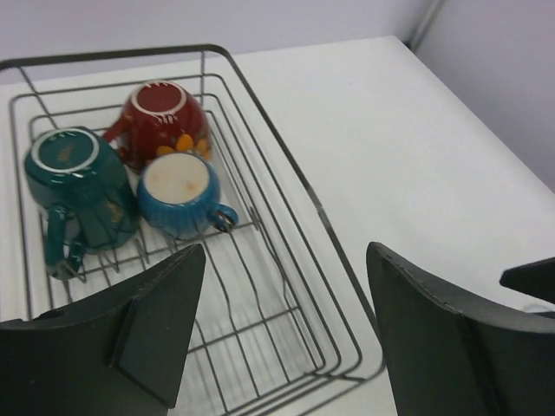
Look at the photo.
<question>If the teal mug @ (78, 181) slides left in the image, does the sideways gap between it and the dark-blue cup @ (178, 191) get smaller?</question>
<answer>No.</answer>
<question>Which of left or right would make the claim 'the teal mug isn't on the gripper's ___' the truth, judging by the camera view?</question>
<answer>Right.</answer>
